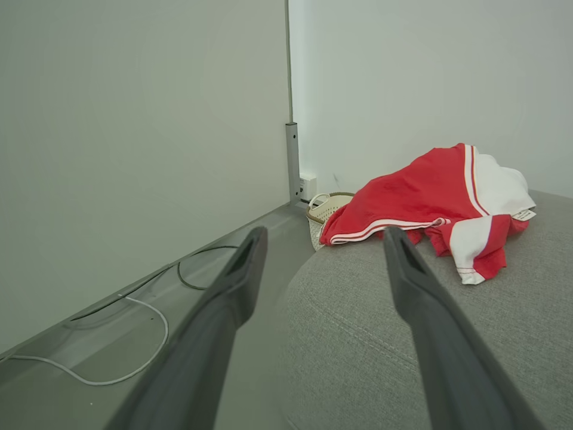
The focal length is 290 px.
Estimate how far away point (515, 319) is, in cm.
26.1
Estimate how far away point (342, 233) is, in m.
0.398
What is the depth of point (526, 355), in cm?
23.5
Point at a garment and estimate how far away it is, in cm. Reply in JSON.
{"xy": [455, 197], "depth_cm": 38.3}
